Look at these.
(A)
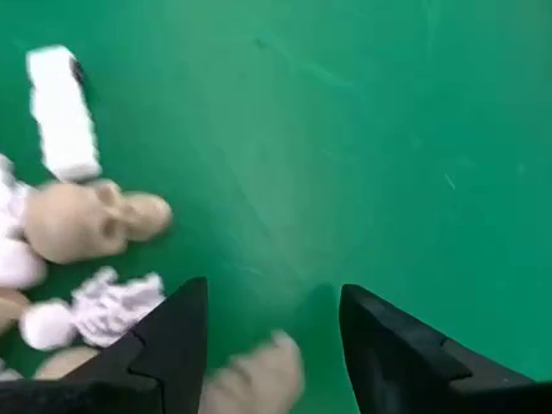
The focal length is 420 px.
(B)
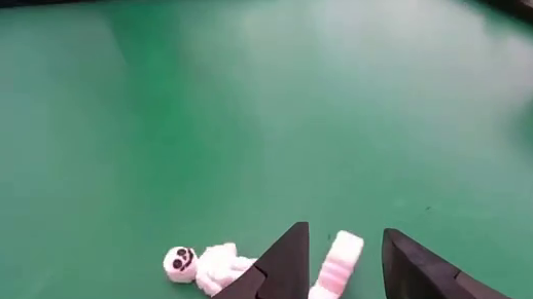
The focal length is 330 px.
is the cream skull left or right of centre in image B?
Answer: left
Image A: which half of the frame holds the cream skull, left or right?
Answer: left
